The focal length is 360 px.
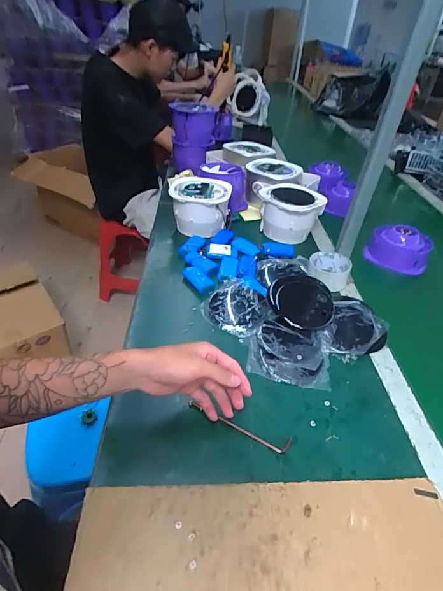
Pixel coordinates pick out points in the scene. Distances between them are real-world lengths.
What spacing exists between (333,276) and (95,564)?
59.3 centimetres

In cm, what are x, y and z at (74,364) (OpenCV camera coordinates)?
(-17.0, 8.0, 41.8)

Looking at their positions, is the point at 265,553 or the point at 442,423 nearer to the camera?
the point at 265,553

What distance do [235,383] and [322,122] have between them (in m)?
2.574

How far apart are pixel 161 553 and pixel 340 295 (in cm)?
53.6

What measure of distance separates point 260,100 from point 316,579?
6.067ft

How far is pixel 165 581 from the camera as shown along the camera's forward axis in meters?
0.336

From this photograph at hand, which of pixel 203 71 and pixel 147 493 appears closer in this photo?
pixel 147 493

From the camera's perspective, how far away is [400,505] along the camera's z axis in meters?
0.401

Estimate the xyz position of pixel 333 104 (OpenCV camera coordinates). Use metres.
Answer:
(0.751, -1.282, 2.434)

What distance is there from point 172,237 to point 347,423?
0.564 metres

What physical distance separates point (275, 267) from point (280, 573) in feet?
1.693

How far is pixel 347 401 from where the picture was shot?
521mm

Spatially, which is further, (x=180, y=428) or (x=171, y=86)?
(x=171, y=86)

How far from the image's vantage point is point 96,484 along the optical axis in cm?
40.4

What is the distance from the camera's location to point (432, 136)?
182.4 cm

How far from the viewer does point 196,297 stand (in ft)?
2.191

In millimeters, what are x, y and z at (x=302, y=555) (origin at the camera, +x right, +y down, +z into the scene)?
(80, 258, 359)

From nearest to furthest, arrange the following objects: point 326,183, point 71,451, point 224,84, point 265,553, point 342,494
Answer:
point 265,553, point 342,494, point 71,451, point 326,183, point 224,84

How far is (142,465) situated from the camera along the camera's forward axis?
16.79 inches

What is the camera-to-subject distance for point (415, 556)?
362mm

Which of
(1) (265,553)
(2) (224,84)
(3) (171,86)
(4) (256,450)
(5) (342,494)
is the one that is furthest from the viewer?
(3) (171,86)

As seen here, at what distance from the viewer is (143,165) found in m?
1.356
